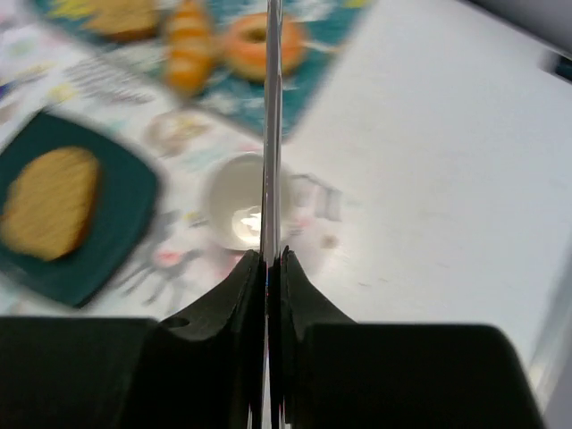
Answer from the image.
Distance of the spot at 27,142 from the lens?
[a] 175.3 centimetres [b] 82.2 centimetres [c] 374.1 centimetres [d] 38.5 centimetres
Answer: [d] 38.5 centimetres
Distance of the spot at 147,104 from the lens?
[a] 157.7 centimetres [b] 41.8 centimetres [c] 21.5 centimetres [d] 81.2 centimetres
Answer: [b] 41.8 centimetres
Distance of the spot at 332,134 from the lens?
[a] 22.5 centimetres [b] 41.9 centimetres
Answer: [b] 41.9 centimetres
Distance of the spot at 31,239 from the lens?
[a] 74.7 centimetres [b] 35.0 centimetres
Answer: [b] 35.0 centimetres
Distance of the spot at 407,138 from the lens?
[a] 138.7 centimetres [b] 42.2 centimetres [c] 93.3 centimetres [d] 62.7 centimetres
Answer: [b] 42.2 centimetres
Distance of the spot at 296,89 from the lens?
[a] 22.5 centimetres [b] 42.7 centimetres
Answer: [b] 42.7 centimetres
